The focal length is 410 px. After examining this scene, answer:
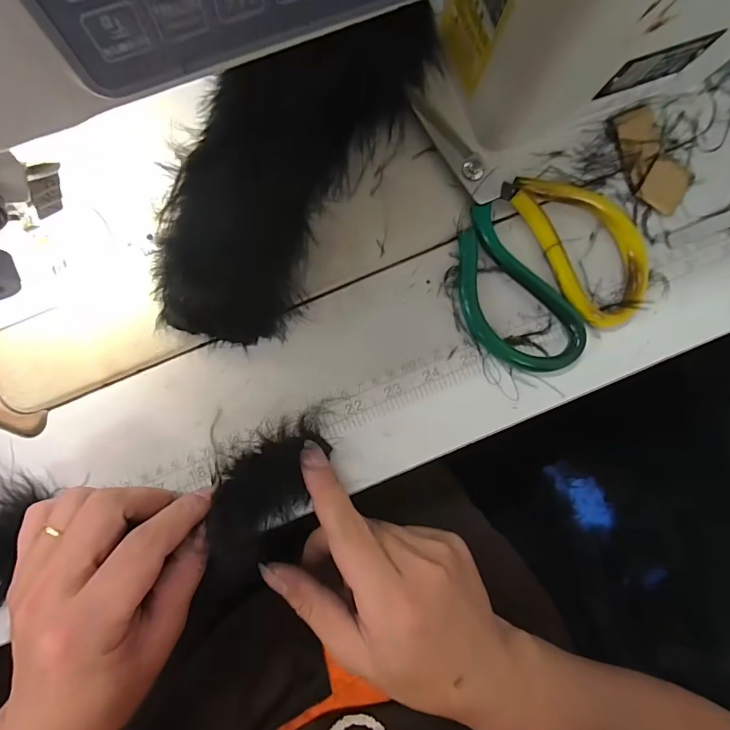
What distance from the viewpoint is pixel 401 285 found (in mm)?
258

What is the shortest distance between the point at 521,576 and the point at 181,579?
13.40 inches

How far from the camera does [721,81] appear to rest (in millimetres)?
280

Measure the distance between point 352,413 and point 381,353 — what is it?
0.040 metres

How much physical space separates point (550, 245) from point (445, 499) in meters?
0.295

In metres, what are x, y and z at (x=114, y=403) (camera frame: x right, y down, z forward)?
(-0.151, 0.023, 0.238)

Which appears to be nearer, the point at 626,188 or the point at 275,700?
the point at 626,188

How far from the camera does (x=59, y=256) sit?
237 mm

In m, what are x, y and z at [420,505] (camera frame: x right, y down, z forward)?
(0.059, 0.152, 0.445)

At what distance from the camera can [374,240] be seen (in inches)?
10.11

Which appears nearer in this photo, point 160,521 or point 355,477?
point 160,521

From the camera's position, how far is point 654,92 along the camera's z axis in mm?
266

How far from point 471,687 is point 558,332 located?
20.2 centimetres

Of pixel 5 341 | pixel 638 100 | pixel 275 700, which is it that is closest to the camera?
pixel 5 341

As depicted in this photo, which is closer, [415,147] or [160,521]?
[160,521]

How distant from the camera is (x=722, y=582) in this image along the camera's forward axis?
21.97 inches

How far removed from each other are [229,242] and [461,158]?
146mm

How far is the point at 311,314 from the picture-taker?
0.819 feet

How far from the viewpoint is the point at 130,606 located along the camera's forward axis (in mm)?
180

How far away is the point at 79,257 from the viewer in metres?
0.240

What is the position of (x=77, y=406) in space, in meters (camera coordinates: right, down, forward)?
(-0.172, 0.025, 0.236)

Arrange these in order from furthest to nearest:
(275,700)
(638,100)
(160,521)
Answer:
1. (275,700)
2. (638,100)
3. (160,521)
